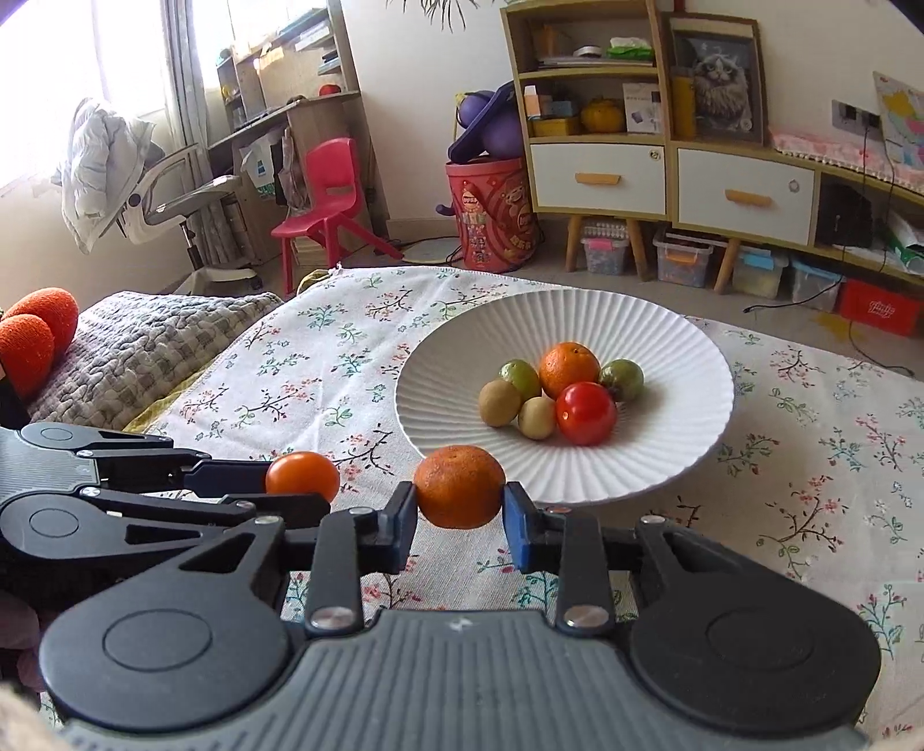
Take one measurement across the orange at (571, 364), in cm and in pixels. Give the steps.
Physical size ≈ 4.0 cm
Edges: (539, 379), (594, 355)
Apparent size = sqrt((594 - 539)^2 + (379 - 355)^2) = 60 px
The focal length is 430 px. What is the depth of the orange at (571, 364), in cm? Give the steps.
Distance from the camera = focal length * physical size / apparent size = 430 * 4.0 / 60 = 28.7 cm
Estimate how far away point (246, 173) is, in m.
1.705
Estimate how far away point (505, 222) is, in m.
1.226
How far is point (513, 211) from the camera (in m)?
1.211
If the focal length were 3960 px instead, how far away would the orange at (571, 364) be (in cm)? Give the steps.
Distance from the camera = focal length * physical size / apparent size = 3960 * 4.0 / 60 = 264.0 cm
